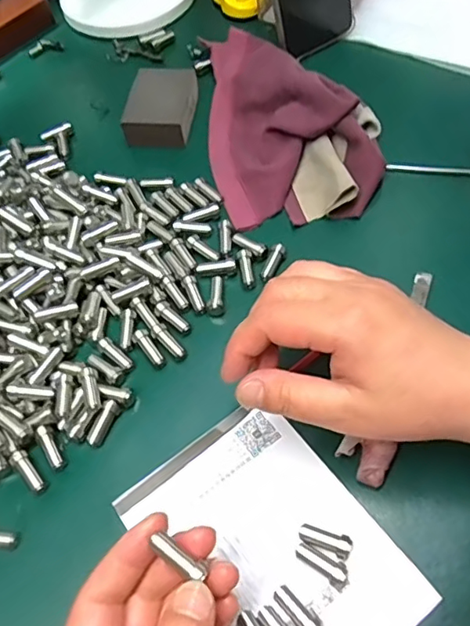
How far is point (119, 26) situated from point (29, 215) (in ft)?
0.834

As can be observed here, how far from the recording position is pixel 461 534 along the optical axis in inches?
10.90

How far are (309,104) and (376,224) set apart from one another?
0.104m

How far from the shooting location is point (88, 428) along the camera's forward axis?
0.321 meters

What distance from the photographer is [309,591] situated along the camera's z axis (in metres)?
0.271

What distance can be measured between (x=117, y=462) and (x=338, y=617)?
14.5 cm

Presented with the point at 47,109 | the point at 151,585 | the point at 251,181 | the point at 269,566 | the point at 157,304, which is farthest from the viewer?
the point at 47,109

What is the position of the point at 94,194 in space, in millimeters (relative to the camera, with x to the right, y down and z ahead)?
(-104, -88, 408)

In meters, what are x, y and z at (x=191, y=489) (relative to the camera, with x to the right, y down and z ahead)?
(-0.024, 0.097, 0.303)

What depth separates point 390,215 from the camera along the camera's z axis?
38.7 centimetres

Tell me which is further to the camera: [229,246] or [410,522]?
[229,246]

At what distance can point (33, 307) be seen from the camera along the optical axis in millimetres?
361

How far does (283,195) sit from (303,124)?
0.184 ft

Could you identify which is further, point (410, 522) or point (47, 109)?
point (47, 109)

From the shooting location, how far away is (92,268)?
0.363 m

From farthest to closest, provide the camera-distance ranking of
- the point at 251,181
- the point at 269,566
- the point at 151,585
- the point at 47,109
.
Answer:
the point at 47,109, the point at 251,181, the point at 269,566, the point at 151,585

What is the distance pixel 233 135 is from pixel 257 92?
0.037 m

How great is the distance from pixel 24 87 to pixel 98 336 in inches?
11.80

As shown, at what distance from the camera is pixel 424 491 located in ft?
0.946

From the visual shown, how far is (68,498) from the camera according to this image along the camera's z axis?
0.312 metres

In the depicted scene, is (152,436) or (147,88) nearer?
(152,436)

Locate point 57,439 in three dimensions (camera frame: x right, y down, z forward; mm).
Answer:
(-104, 74, 323)

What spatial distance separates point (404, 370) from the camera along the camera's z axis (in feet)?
0.782
